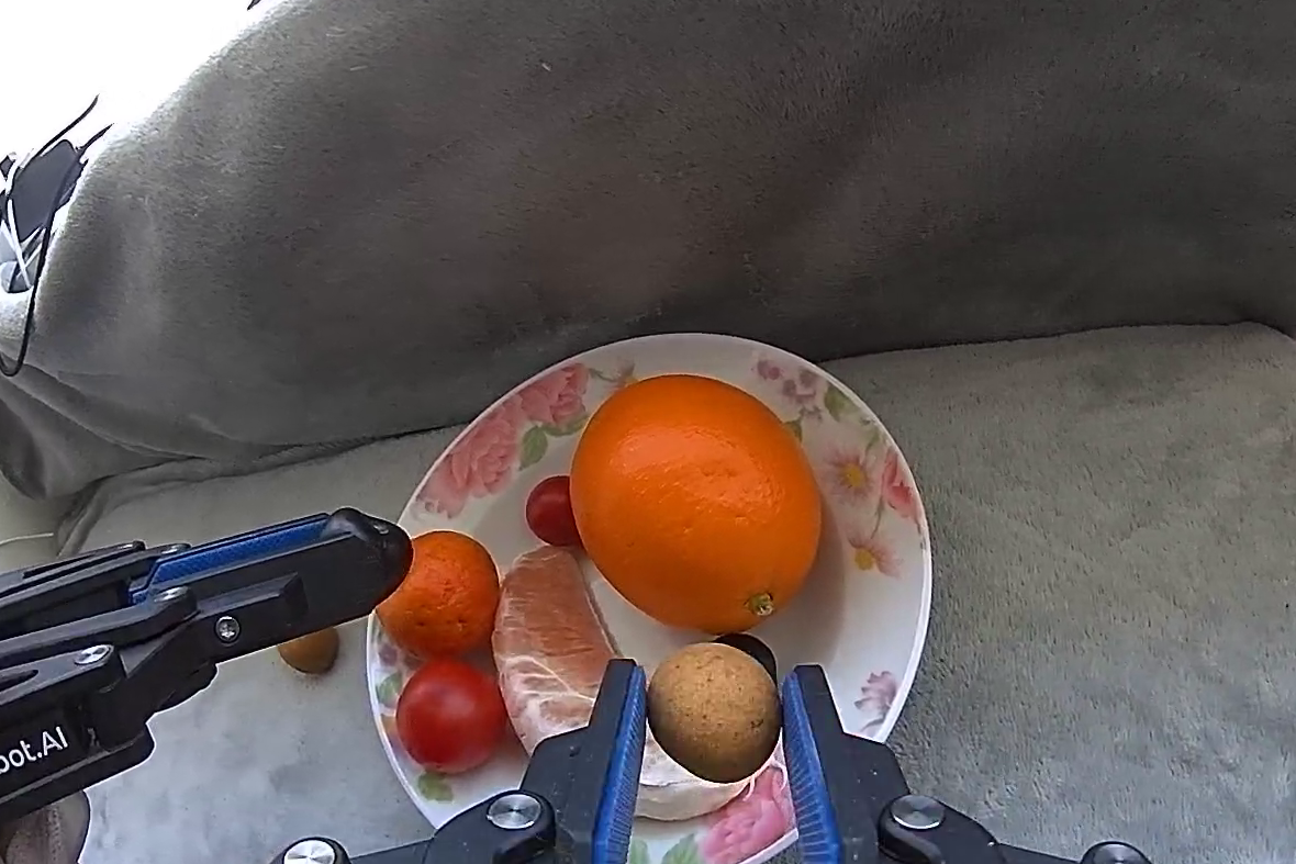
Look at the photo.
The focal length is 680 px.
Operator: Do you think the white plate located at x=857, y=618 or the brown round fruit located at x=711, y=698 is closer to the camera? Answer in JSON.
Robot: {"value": "brown round fruit"}
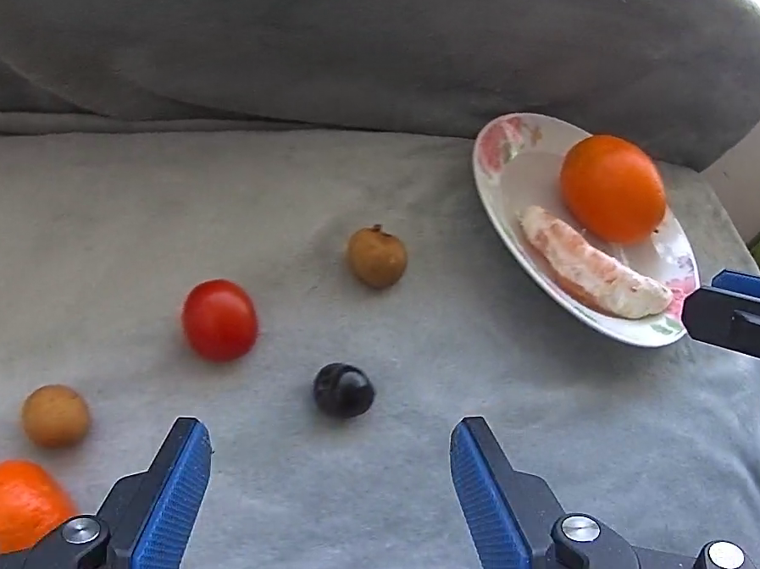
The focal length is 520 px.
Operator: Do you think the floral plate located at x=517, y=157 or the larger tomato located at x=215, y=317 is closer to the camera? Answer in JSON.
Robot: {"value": "larger tomato"}
